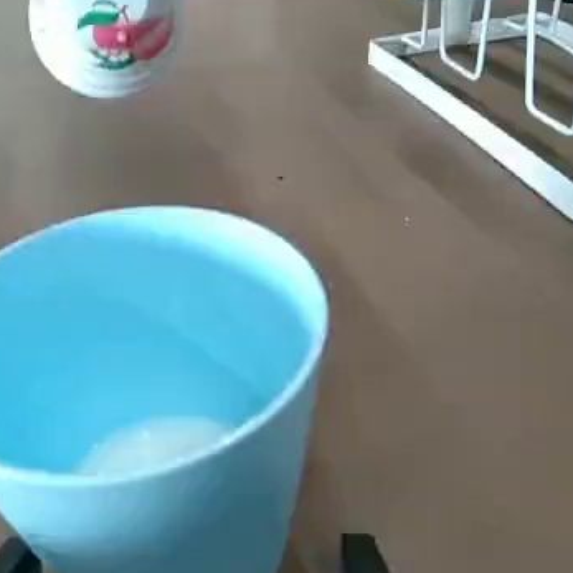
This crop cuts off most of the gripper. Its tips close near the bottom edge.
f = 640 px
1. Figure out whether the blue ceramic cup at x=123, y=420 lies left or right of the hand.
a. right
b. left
b. left
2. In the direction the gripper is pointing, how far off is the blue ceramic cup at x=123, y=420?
1.9cm
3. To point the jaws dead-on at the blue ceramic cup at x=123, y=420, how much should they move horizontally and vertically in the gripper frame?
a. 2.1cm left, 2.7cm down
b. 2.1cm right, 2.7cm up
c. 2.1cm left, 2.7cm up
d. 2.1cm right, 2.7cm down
c. 2.1cm left, 2.7cm up
